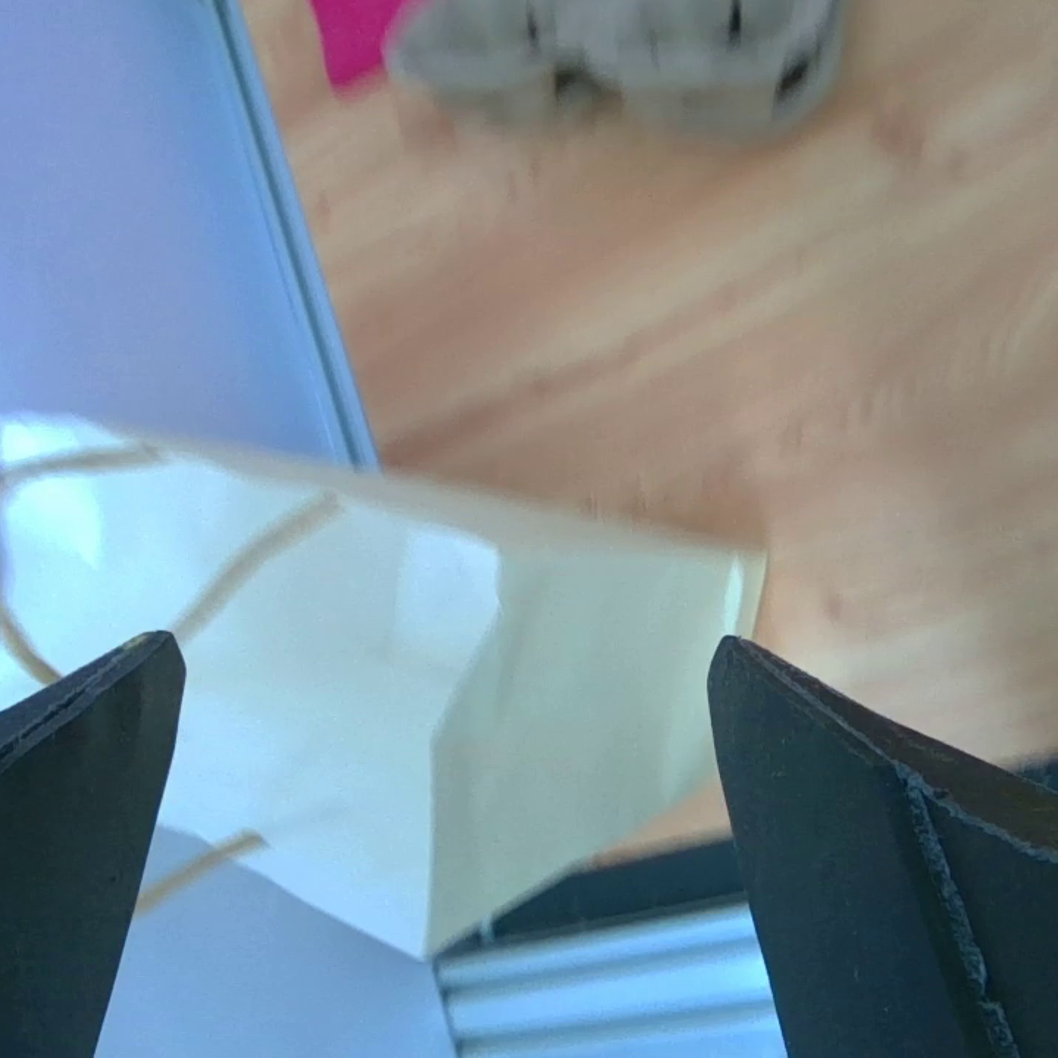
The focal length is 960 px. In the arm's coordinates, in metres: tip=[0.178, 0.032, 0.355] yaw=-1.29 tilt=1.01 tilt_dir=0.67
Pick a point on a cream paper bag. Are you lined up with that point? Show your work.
Cream paper bag: pixel (570, 619)
Spot straight below the gripper: (838, 597)
Gap right in the picture ≈ -0.054 m
Gap up in the picture ≈ -0.004 m
Picture right, in the arm's axes = (cos(yaw), sin(yaw)) = (cos(-1.29), sin(-1.29)) = (0.277, -0.961)
Picture up, in the arm's axes = (-sin(yaw), cos(yaw)) = (0.961, 0.277)
Move = gap right × picture right + gap up × picture up = -0.054 × (0.277, -0.961) + (-0.004) × (0.961, 0.277) = (-0.019, 0.051) m
Target = tip + move = (0.178, 0.032) + (-0.019, 0.051) = (0.159, 0.083) m
Length of the move = √((-0.019)² + 0.051²) = 0.054 m
Lined up (within 0.02 m)? 0.054 ≥ 0.02, so no
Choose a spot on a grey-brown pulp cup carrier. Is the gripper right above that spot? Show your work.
Grey-brown pulp cup carrier: pixel (720, 68)
Spot straight below the gripper: (838, 597)
Gap right in the picture ≈ -0.043 m
Gap up in the picture ≈ 0.242 m
Picture right, in the arm's axes = (cos(yaw), sin(yaw)) = (cos(-1.29), sin(-1.29)) = (0.277, -0.961)
Picture up, in the arm's axes = (-sin(yaw), cos(yaw)) = (0.961, 0.277)
Move = gap right × picture right + gap up × picture up = -0.043 × (0.277, -0.961) + 0.242 × (0.961, 0.277) = (0.221, 0.108) m
Target = tip + move = (0.178, 0.032) + (0.221, 0.108) = (0.399, 0.140) m
Length of the move = √(0.221² + 0.108²) = 0.246 m
Lined up (within 0.02 m)? 0.246 ≥ 0.02, so no
